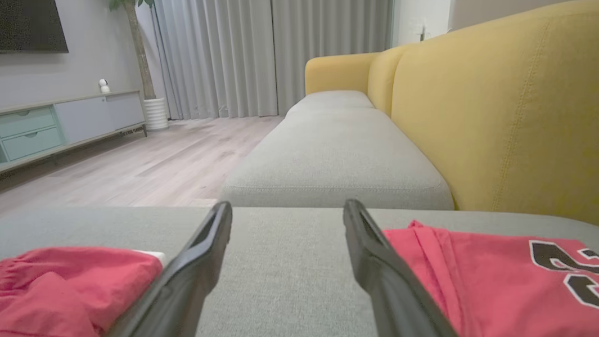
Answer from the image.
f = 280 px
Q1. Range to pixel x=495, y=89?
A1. 20.9 inches

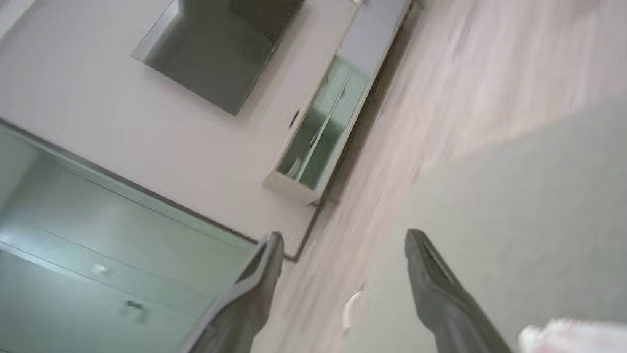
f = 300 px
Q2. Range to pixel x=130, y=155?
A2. 83.5 inches

